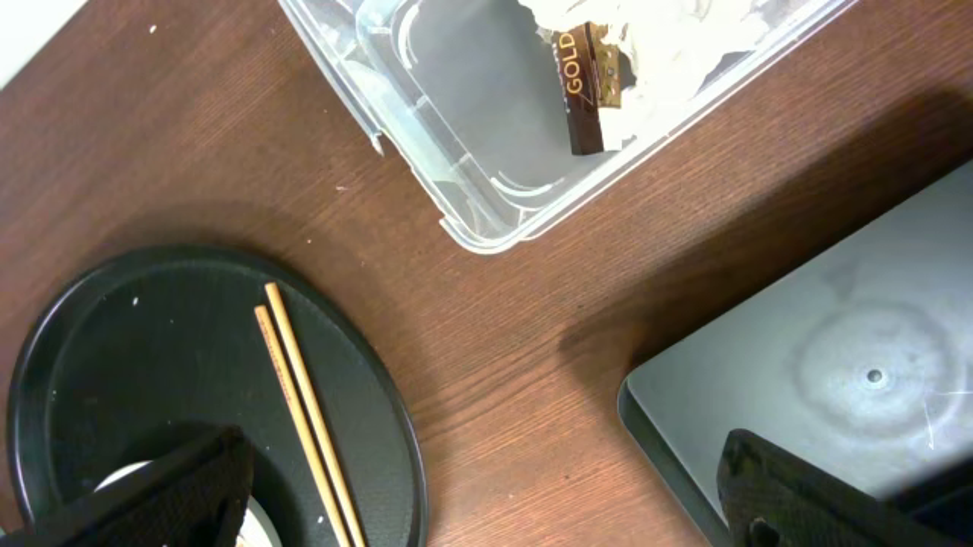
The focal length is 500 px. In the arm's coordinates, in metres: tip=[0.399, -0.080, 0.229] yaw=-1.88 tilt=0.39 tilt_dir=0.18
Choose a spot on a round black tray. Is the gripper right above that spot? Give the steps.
Round black tray: pixel (143, 371)
Going straight down, the gripper lands at: (552, 296)
Gap right in the picture ≈ -0.323 m
Gap up in the picture ≈ -0.071 m
Picture right, in the arm's axes = (cos(yaw), sin(yaw)) = (cos(-1.88), sin(-1.88)) = (-0.304, -0.953)
Picture up, in the arm's axes = (-sin(yaw), cos(yaw)) = (0.953, -0.304)
Move = gap right * picture right + gap up * picture up = -0.323 * (-0.304, -0.953) + (-0.071) * (0.953, -0.304) = (0.031, 0.329) m
Target = tip + move = (0.399, -0.080) + (0.031, 0.329) = (0.430, 0.249) m
Length of the move = sqrt(0.031^2 + 0.329^2) = 0.330 m
Lined up (within 0.02 m)? 0.330 >= 0.02, so no
